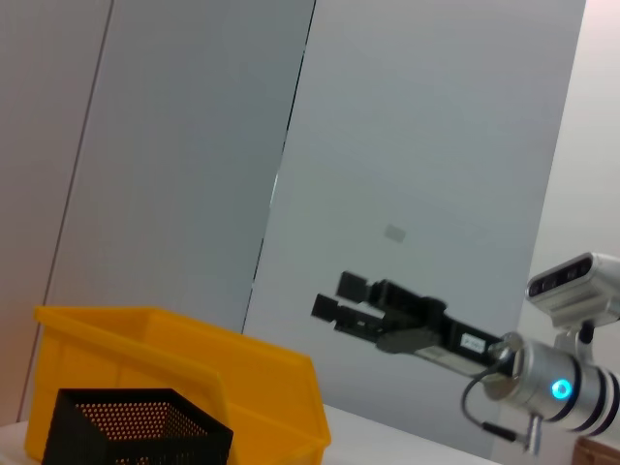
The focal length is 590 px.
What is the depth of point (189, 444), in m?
0.294
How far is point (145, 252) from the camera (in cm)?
65.8
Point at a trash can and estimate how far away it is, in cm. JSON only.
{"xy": [193, 379], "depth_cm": 38.6}
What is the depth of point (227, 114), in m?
0.753
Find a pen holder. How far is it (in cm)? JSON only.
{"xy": [135, 426], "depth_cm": 35.0}
